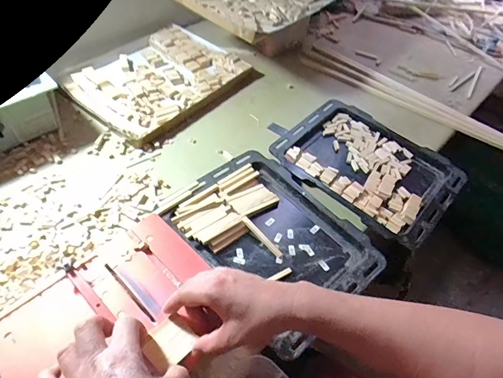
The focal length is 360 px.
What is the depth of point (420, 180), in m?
0.75
